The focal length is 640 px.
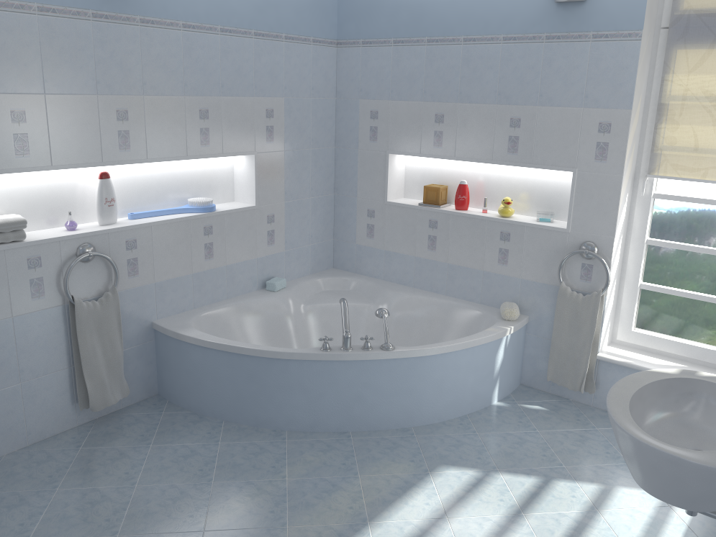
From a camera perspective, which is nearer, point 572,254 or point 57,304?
point 57,304

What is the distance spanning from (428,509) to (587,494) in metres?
0.74

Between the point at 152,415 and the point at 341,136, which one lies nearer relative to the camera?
the point at 152,415

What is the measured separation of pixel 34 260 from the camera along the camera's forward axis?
299 cm

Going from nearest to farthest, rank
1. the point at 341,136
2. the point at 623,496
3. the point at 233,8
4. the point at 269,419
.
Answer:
the point at 623,496 < the point at 269,419 < the point at 233,8 < the point at 341,136

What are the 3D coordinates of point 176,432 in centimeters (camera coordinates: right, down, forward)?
(-93, 84, 329)

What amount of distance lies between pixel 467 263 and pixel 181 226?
174cm

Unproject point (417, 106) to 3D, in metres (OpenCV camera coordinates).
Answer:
(0.38, -1.02, 4.02)

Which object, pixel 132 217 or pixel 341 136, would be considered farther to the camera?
pixel 341 136

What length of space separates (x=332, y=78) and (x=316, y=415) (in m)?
2.31

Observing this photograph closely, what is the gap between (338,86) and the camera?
4382 millimetres

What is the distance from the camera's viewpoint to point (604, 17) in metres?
3.23

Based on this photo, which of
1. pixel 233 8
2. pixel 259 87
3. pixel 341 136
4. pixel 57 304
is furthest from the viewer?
pixel 341 136

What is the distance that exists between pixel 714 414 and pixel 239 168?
9.70 feet

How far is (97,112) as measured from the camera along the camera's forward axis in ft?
10.1

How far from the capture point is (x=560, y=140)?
11.5ft

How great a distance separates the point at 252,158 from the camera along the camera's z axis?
3943 mm

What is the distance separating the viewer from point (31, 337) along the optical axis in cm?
305

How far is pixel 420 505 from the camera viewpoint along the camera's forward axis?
276 cm

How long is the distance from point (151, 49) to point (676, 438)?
2.91 meters

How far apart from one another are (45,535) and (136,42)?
228 cm

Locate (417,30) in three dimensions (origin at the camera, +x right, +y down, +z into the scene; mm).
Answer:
(368, -1464, 3918)

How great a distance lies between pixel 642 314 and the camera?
142 inches
